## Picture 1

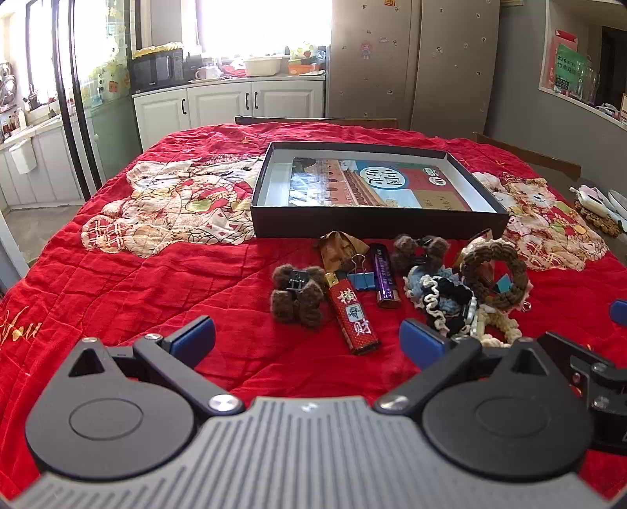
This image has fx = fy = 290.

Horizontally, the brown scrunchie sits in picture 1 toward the right.
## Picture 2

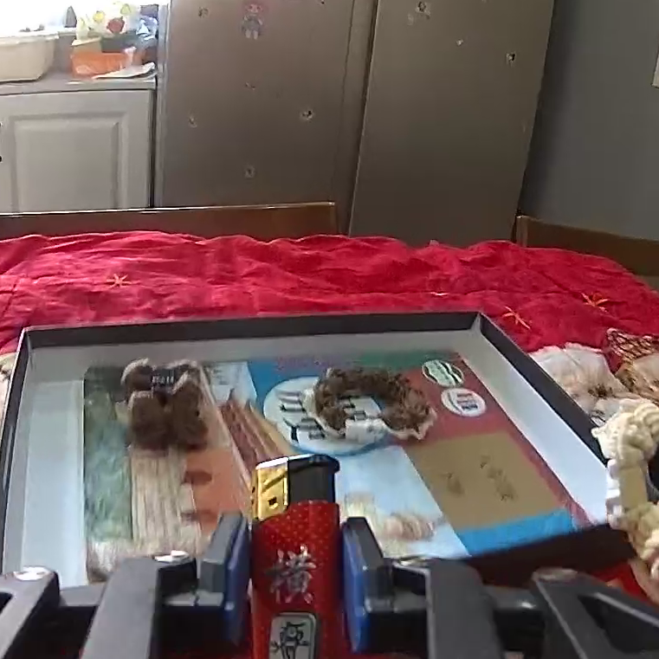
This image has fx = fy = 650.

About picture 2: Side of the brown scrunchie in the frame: left.
